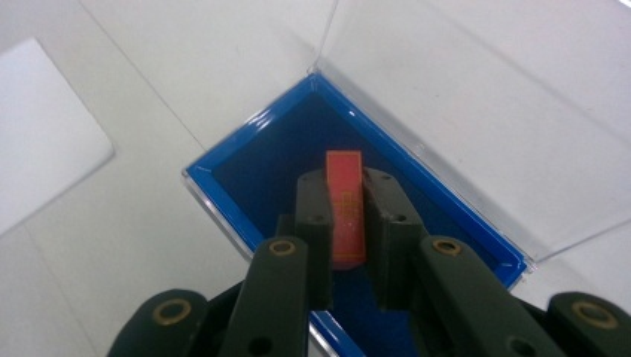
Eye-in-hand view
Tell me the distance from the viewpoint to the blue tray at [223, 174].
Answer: It's about 15.0 centimeters away.
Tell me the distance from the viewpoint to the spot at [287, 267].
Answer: It's about 6.5 centimeters away.
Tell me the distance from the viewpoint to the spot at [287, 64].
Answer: It's about 19.1 centimeters away.
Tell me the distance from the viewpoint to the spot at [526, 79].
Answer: It's about 18.4 centimeters away.
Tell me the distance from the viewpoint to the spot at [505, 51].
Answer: It's about 19.1 centimeters away.
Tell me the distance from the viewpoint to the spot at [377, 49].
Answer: It's about 19.3 centimeters away.
